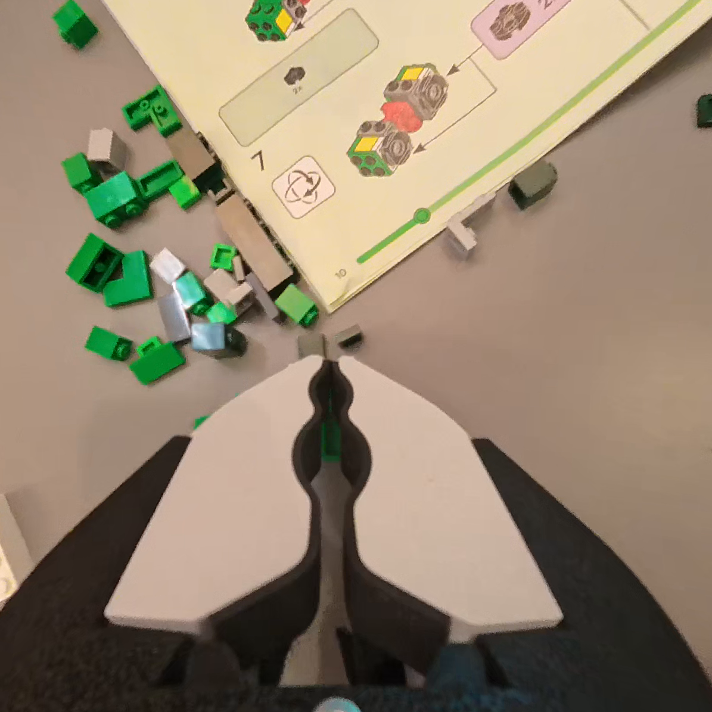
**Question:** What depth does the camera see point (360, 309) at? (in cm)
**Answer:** 15.0 cm

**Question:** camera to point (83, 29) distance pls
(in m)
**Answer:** 0.170 m

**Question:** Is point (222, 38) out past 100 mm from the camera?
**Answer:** yes

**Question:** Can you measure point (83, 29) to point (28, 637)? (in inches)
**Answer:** 7.6 in

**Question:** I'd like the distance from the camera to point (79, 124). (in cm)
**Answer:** 17.0 cm

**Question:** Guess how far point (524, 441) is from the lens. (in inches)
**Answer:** 5.5 in

